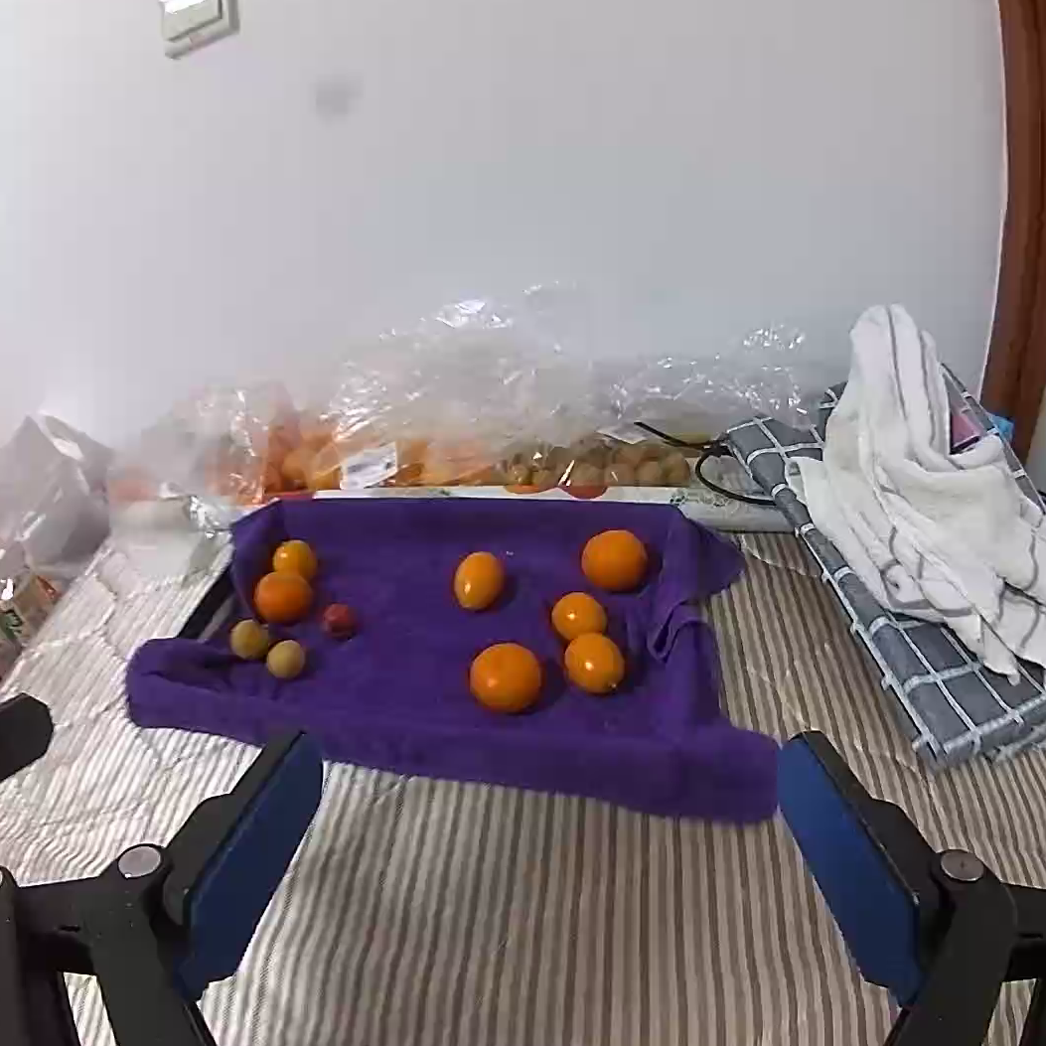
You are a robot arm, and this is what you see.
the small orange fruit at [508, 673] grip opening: 4.0 cm.
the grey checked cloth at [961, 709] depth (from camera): 27.7 cm.
